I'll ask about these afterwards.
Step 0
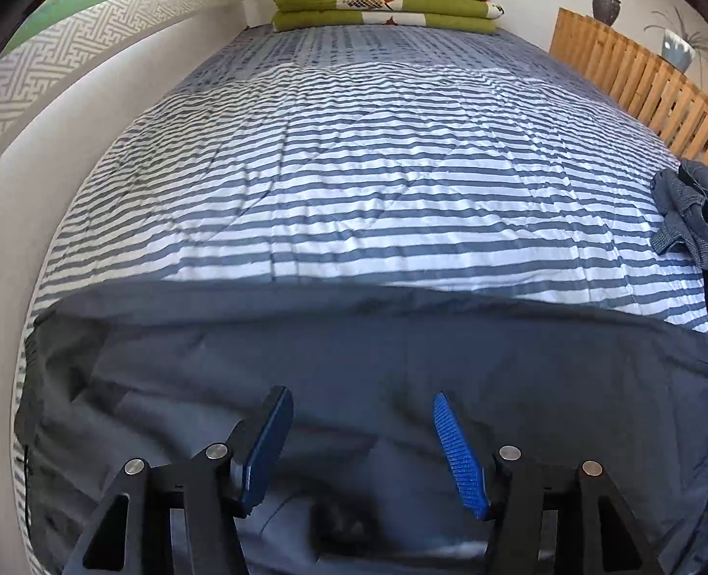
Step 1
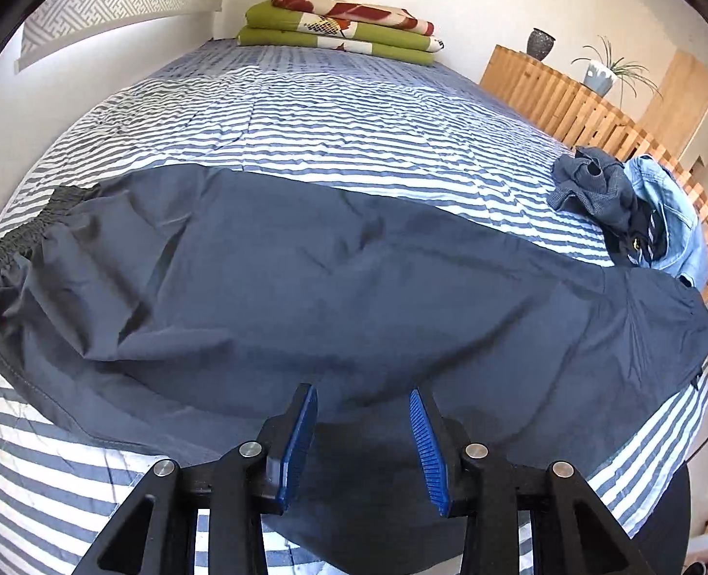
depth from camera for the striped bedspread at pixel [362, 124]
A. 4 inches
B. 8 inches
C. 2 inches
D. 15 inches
D.
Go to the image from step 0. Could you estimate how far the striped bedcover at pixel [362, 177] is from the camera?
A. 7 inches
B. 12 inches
B.
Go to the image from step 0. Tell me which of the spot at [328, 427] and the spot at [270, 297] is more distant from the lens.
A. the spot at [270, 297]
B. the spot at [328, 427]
A.
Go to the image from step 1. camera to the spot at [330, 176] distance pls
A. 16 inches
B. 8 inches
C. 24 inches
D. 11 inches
D.
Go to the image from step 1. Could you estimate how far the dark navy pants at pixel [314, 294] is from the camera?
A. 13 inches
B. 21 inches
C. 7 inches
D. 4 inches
C.
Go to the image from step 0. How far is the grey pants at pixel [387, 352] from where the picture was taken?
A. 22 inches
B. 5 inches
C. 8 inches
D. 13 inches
C.
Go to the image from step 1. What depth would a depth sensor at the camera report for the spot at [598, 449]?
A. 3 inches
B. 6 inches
B.
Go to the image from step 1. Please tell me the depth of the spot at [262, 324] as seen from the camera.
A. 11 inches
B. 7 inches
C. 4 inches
B.
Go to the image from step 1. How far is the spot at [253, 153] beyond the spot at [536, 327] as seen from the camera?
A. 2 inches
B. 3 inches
B.
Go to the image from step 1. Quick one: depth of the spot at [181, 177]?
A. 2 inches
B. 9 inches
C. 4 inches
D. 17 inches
B.
